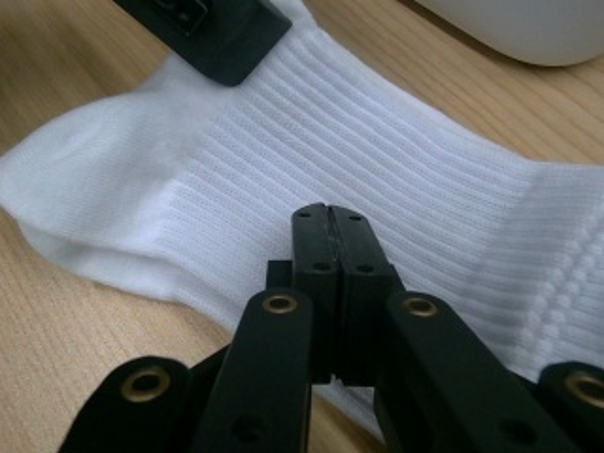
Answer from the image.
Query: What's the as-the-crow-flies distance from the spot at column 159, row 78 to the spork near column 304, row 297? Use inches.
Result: no spork in this image
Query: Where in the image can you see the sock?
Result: column 419, row 178
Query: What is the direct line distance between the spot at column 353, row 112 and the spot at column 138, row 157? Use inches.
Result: 2.5
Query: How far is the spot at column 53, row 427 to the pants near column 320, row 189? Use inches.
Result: not in view
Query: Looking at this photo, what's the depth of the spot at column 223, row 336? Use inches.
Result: 3.9
